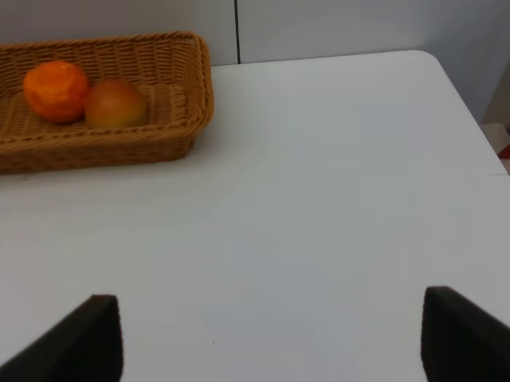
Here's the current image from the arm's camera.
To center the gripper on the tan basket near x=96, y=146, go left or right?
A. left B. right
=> A.
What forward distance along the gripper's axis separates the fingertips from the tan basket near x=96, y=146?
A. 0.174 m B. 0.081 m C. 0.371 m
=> C.
